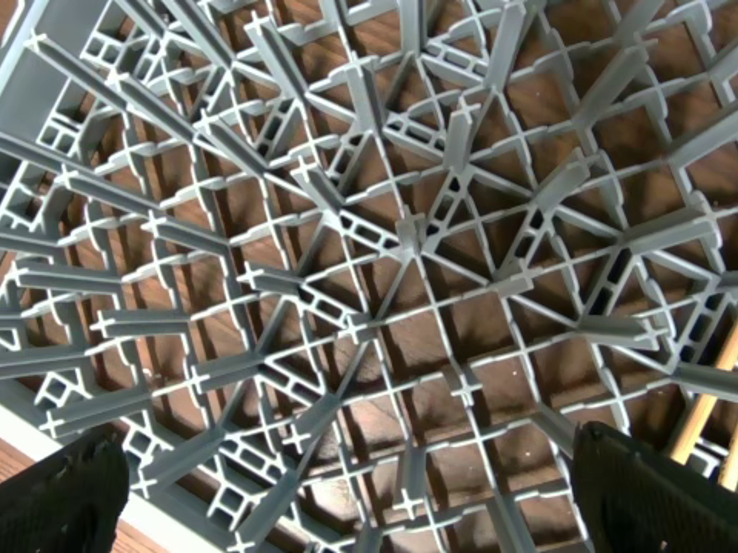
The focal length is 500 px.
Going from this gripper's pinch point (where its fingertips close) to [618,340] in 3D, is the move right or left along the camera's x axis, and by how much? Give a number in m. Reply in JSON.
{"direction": "right", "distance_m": 0.126}

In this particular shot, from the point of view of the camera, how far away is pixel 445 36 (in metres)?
0.296

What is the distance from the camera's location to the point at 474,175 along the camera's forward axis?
0.952 ft

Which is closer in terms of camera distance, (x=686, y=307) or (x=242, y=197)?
(x=686, y=307)

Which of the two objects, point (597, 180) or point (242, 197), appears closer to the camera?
point (597, 180)

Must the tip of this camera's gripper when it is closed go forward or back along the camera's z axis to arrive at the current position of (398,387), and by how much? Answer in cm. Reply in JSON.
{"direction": "forward", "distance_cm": 19.3}

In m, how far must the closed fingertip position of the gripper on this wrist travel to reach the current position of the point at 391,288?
0.201

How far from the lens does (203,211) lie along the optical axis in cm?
31.4

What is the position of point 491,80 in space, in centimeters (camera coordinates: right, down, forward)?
(6.8, -11.0, 28.4)

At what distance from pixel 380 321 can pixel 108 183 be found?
176mm

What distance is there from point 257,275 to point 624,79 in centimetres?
20.2

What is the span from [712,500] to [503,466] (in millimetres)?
237

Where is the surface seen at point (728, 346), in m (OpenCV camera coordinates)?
(0.183, 0.036, 0.263)

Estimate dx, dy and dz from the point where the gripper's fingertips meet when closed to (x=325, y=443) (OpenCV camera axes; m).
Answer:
(-0.020, 0.066, 0.201)

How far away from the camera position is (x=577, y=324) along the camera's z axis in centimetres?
27.6

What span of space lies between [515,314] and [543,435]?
69mm

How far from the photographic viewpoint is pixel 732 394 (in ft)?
0.726

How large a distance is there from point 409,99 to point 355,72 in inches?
3.31

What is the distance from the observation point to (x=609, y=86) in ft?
0.796

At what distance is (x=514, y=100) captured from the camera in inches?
11.80

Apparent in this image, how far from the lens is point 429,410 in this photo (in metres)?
0.292

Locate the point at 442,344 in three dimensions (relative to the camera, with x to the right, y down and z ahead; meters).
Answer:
(0.042, 0.040, 0.293)

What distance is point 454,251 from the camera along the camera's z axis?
0.964 ft
